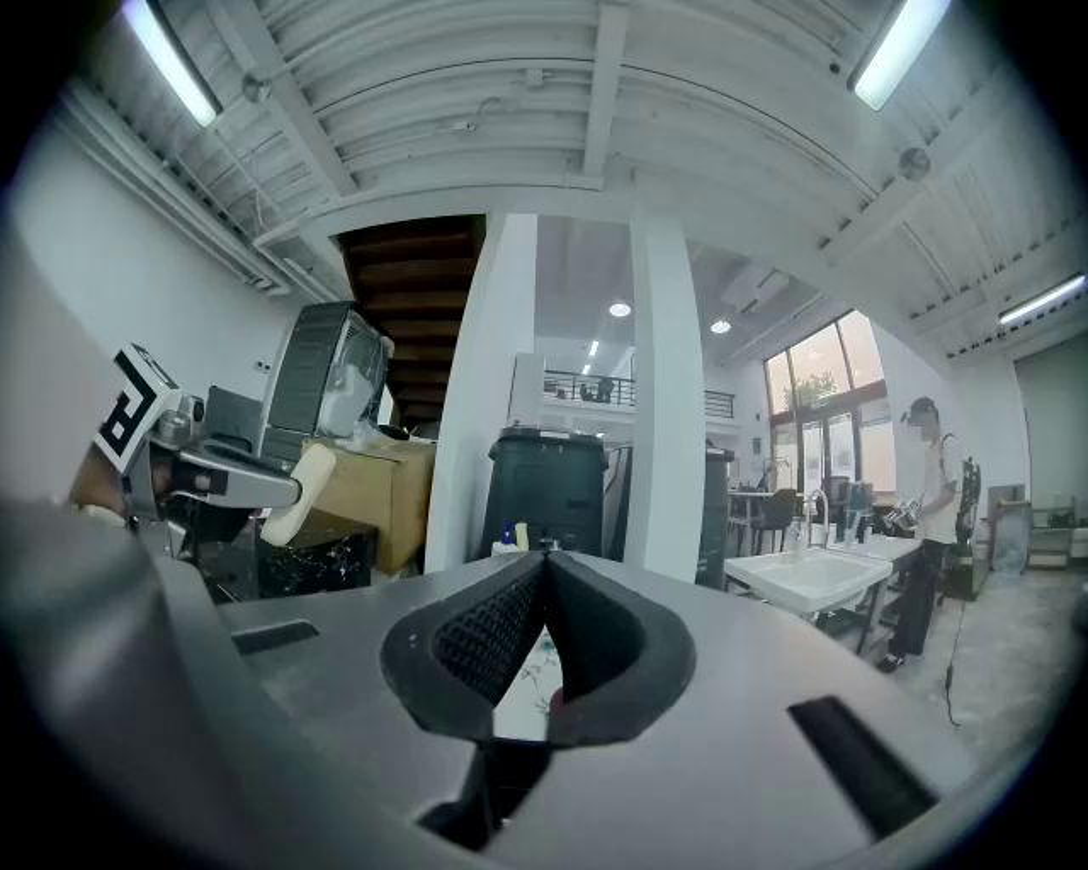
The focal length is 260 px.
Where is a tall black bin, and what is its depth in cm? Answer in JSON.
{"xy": [546, 476], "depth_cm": 116.8}
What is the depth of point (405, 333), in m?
2.313
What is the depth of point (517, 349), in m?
2.589
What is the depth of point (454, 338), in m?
2.429
